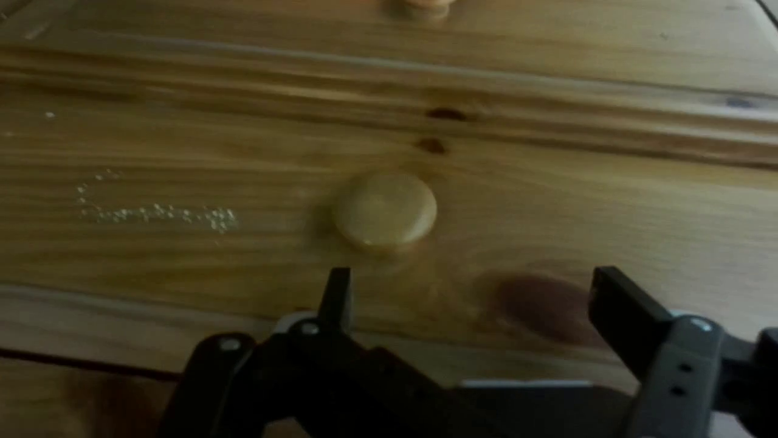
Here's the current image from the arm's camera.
**Question:** Would the round wooden knob make it through a 0.03 m-wide passage?
**Answer:** no

**Question:** What depth does the camera see the round wooden knob at? Report lengths in meters.
**Answer:** approximately 0.191 m

